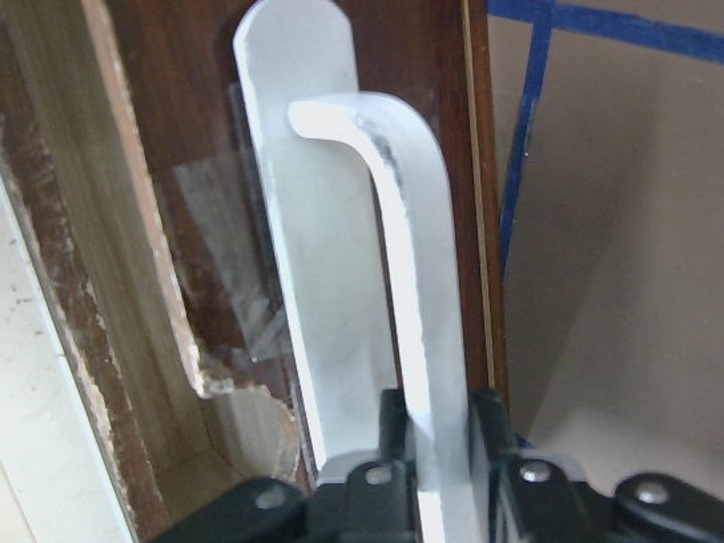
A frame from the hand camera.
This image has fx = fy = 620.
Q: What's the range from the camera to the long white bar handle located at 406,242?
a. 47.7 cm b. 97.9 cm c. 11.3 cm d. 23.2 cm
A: c. 11.3 cm
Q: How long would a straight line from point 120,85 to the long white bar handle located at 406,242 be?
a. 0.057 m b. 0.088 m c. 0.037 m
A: a. 0.057 m
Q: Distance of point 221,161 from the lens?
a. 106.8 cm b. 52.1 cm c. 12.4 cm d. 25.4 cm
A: c. 12.4 cm
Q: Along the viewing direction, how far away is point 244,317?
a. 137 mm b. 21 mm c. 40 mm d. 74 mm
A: a. 137 mm
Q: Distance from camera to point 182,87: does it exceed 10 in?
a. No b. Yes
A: a. No
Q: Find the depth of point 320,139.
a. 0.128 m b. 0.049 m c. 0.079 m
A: a. 0.128 m
